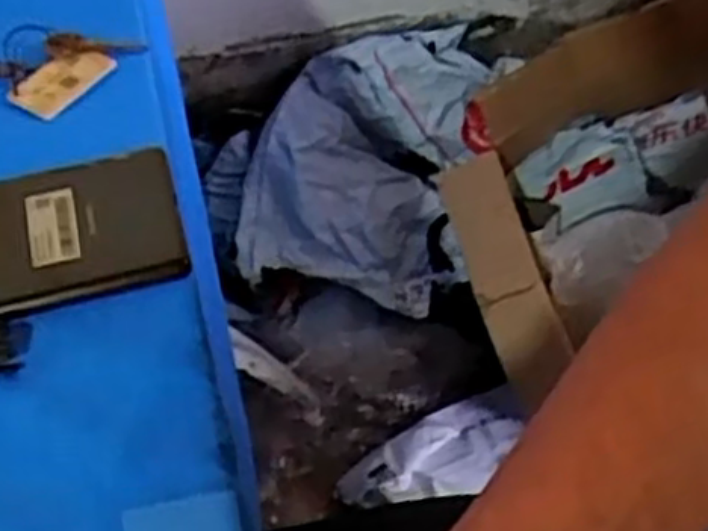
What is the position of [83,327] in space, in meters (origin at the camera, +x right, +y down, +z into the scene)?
(-0.111, 0.025, 0.428)

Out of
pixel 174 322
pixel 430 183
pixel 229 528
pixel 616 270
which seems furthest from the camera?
pixel 430 183

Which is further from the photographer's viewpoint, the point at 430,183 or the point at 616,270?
the point at 430,183

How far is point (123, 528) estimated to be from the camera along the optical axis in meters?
0.375

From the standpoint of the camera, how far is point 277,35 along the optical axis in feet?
3.347

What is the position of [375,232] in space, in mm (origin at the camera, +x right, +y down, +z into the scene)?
(22, -33, 1035)

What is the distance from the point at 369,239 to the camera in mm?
1033

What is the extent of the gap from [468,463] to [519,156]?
0.307 m

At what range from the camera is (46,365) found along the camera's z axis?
41.6 centimetres

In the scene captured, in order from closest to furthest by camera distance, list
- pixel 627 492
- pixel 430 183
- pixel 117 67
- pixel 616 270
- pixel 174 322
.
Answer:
pixel 627 492, pixel 174 322, pixel 117 67, pixel 616 270, pixel 430 183

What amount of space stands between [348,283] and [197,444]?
633 millimetres

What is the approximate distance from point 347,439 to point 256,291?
18.2cm

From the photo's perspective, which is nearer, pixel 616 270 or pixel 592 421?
pixel 592 421

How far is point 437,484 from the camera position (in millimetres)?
1013

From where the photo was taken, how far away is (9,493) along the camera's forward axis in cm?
38.2

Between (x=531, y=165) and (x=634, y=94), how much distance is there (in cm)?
11.8

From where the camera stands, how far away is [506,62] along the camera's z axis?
42.19 inches

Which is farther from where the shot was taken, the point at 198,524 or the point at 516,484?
the point at 198,524

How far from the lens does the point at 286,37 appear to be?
3.350 feet

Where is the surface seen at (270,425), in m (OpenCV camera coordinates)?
(-0.082, 0.157, 1.020)

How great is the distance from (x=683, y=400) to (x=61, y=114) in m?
0.326

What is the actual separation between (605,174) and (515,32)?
18.3cm

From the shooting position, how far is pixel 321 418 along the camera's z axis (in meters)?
1.037
